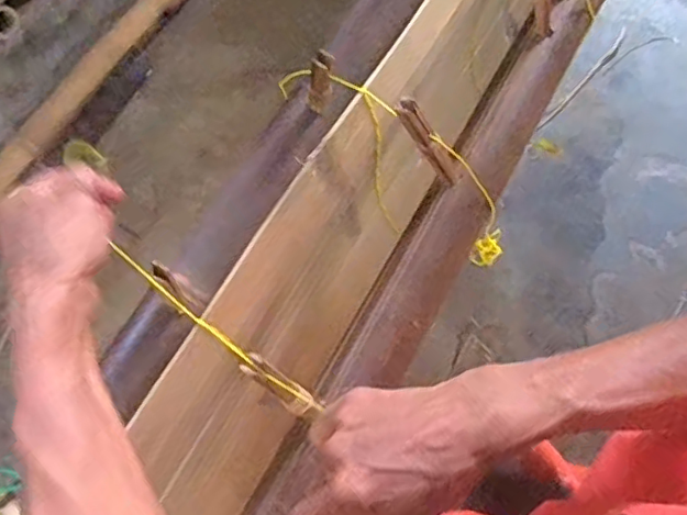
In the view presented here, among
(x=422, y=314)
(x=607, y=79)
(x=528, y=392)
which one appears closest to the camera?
(x=528, y=392)

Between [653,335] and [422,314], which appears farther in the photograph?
[422,314]

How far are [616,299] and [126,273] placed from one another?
3.220ft

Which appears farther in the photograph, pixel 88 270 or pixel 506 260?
pixel 506 260

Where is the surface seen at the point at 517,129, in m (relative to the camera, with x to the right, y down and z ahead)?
(0.135, -0.100, 0.465)

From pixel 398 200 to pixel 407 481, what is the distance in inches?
13.31

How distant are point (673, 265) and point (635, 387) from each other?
110.5 cm

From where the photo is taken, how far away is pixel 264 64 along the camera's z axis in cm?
153.1

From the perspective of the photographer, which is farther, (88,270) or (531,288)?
(531,288)

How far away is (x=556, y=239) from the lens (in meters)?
1.295

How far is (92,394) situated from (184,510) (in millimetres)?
275

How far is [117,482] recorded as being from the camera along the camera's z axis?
290 millimetres

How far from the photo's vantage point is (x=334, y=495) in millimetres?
309

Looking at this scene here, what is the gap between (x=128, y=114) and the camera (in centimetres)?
142.6

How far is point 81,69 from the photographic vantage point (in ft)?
4.777

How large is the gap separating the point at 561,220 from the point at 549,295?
0.573ft

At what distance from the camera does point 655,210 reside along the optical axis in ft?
4.307

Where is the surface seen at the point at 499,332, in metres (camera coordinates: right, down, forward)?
(0.311, 0.143, 1.228)

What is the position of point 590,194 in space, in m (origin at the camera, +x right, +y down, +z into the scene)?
(0.545, -0.140, 1.330)

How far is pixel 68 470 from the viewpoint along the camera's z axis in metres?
0.281

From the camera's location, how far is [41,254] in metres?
0.328

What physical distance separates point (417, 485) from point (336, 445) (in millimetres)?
44

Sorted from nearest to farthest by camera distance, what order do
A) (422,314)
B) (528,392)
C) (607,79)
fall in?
1. (528,392)
2. (422,314)
3. (607,79)
